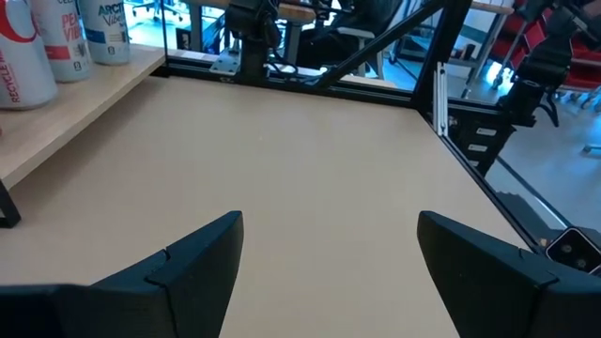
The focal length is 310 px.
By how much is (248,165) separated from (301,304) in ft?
0.641

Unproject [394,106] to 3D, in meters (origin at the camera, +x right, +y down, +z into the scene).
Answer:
(0.195, -0.142, 0.647)

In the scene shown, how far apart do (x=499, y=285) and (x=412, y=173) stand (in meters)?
0.384

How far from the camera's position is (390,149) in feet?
1.585

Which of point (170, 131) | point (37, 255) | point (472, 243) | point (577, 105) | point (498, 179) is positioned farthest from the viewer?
point (577, 105)

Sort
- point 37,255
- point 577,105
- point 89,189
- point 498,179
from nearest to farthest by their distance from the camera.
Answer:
point 37,255 → point 89,189 → point 498,179 → point 577,105

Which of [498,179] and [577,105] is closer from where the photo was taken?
[498,179]

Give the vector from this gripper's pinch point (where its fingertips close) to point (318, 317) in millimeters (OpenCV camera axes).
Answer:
(2, 94, 126)

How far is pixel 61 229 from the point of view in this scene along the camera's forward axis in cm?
26.4

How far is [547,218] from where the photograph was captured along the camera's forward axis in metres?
1.935

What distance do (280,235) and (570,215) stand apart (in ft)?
7.913

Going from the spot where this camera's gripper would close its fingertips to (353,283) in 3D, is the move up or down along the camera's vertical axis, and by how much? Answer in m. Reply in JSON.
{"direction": "down", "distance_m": 0.078}

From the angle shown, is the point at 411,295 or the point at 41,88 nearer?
the point at 411,295

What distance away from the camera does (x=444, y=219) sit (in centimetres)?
9.6

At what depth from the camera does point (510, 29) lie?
11.658ft

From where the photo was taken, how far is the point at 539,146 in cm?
278.0

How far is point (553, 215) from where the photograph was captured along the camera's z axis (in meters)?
1.961

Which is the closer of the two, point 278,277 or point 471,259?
point 471,259

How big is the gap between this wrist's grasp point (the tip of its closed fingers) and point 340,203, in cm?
24.8

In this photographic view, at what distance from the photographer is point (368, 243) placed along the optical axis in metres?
0.309

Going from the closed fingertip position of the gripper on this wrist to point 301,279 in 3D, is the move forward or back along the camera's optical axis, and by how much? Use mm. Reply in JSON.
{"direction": "forward", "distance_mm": 152}

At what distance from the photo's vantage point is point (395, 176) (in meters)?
0.420

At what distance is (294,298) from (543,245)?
11.79 inches

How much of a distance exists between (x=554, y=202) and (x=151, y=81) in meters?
2.509

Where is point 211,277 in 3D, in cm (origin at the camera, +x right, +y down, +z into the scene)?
(-2.4, 2.7, 7.8)

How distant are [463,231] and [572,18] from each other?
685 mm

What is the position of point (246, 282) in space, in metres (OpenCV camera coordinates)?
(-0.047, 0.090, 0.251)
